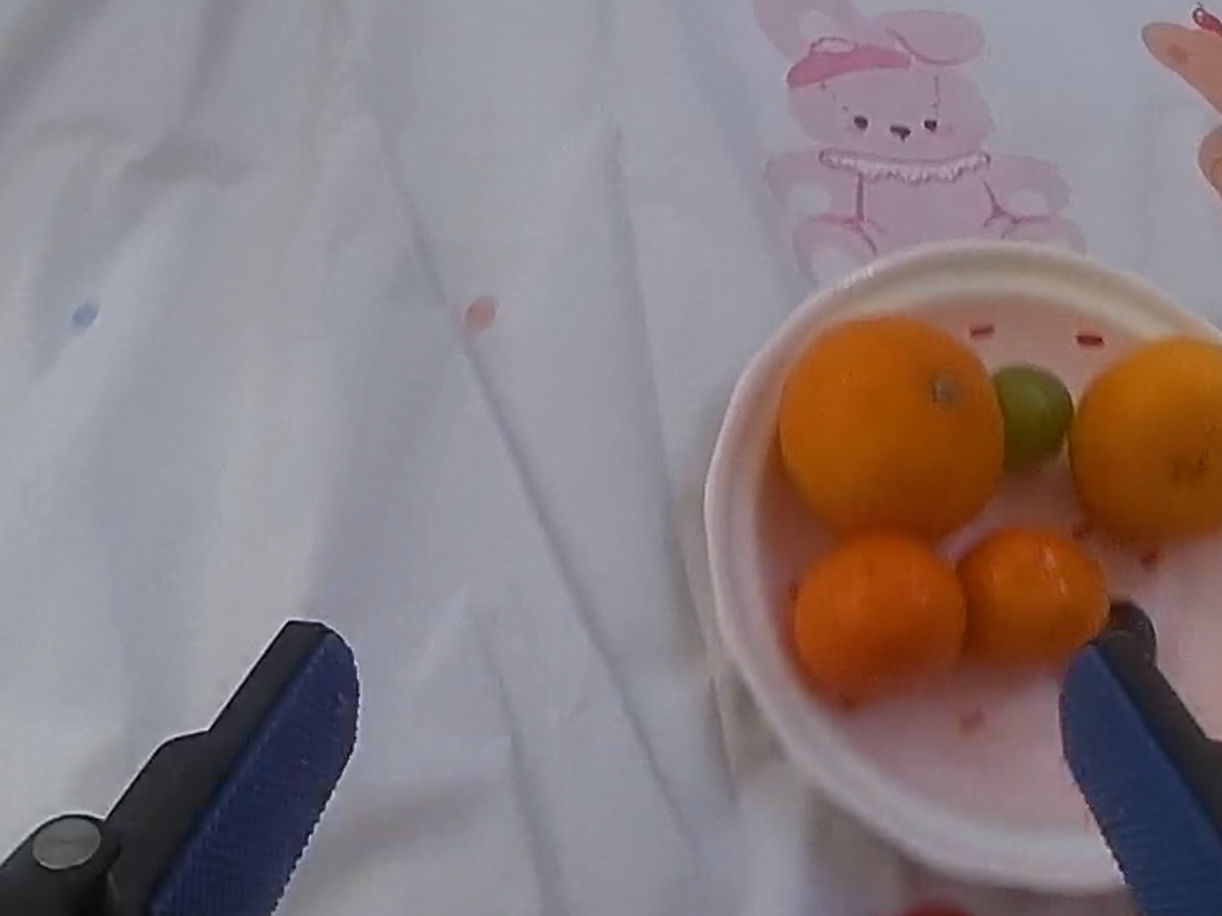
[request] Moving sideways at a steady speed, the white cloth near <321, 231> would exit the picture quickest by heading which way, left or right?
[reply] Left.
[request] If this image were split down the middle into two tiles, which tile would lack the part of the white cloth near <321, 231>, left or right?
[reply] Right.
